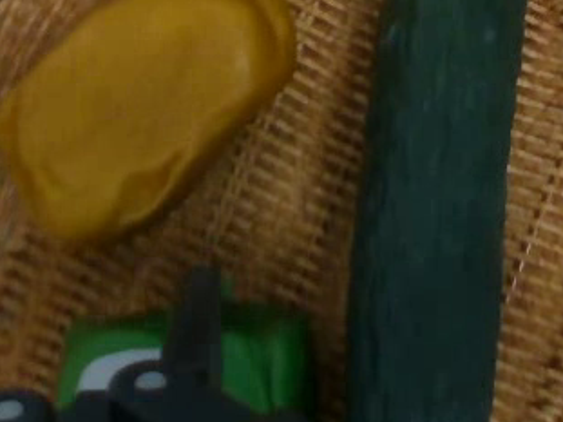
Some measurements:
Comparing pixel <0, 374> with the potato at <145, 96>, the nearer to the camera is the potato at <145, 96>.
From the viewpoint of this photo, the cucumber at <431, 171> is 11 inches away.
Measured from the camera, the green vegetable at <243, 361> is 11 inches away.
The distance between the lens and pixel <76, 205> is 11 inches.
